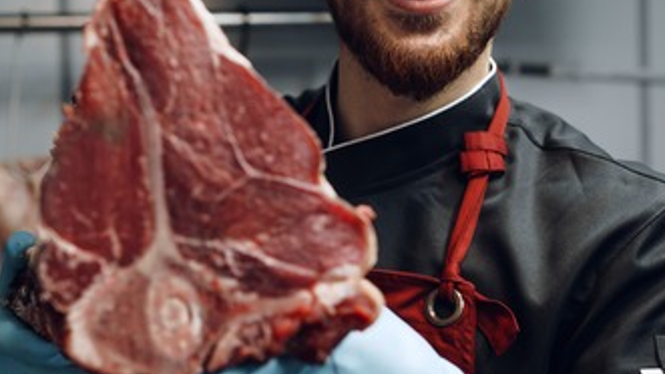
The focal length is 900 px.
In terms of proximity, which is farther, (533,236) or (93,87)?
(533,236)

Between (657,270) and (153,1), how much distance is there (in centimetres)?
90

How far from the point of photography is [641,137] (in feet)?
10.5

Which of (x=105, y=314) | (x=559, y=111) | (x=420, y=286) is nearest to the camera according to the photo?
(x=105, y=314)

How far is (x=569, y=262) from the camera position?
58.4 inches

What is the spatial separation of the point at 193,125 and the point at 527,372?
0.78 metres

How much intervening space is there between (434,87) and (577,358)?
0.49 meters

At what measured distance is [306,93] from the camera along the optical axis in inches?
78.4

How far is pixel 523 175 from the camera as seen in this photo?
5.26 feet

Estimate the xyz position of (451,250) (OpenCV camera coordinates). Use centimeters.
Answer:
(18, 10, 145)

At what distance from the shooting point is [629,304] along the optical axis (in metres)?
1.43

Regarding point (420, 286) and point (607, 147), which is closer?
point (420, 286)

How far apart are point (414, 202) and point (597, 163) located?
32 centimetres

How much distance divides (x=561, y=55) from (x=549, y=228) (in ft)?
5.52

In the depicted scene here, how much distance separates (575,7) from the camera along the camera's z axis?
10.2 feet

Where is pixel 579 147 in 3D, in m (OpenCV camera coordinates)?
(0.43, -0.07, 1.66)

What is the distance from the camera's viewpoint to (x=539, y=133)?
170 cm

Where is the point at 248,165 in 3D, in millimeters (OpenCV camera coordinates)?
(-90, -23, 941)

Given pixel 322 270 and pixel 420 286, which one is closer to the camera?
pixel 322 270

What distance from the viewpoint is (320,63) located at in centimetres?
279

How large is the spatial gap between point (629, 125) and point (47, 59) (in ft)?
6.42

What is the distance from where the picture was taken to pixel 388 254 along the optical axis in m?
1.55

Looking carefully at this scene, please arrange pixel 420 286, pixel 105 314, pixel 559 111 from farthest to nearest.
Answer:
1. pixel 559 111
2. pixel 420 286
3. pixel 105 314
